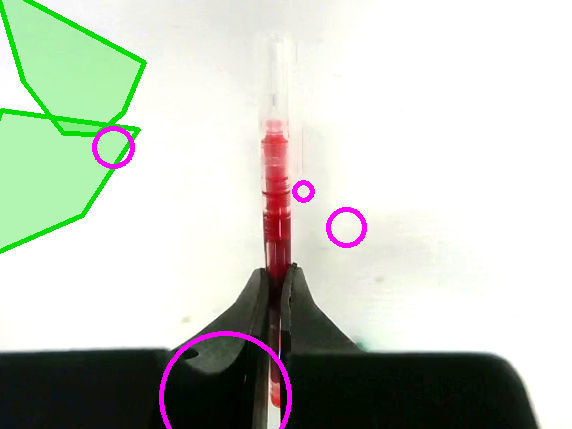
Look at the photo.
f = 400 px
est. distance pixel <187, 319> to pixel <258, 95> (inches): 5.8
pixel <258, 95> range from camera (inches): 8.6
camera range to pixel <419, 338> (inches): 8.6
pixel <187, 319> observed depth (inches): 10.2
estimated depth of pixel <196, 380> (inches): 1.6
